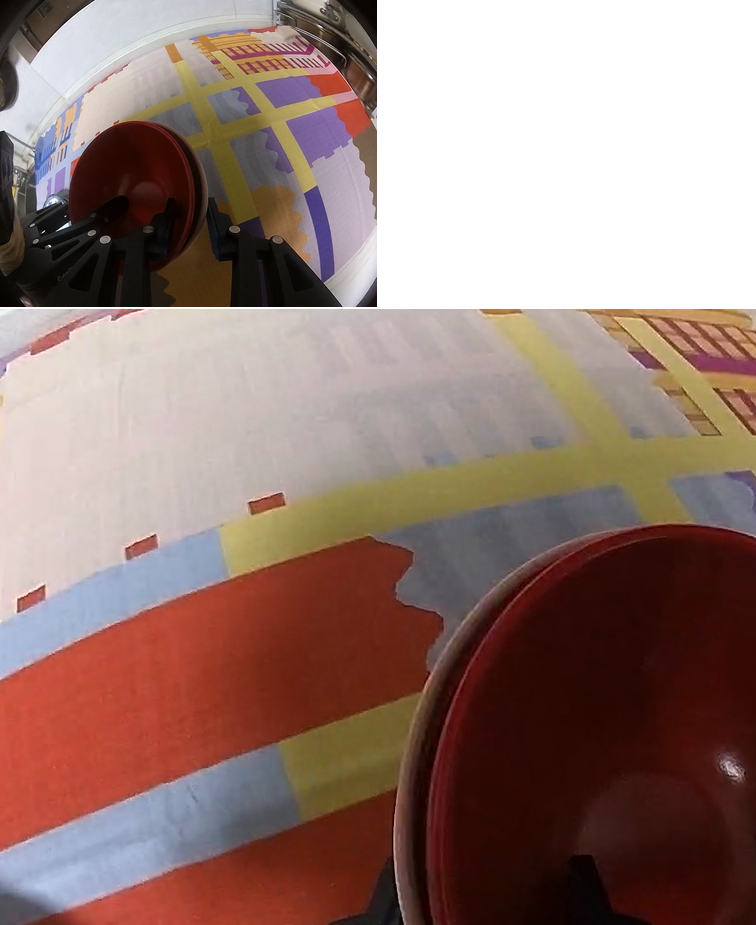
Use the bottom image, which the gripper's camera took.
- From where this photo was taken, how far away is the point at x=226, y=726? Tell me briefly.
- Somewhere near 16.0 cm.
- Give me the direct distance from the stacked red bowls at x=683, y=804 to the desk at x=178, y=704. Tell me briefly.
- Somewhere around 14.9 cm.
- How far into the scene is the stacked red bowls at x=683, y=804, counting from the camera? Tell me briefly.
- Somewhere near 11.8 cm.
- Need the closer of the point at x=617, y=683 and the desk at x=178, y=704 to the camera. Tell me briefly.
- Should be the point at x=617, y=683.
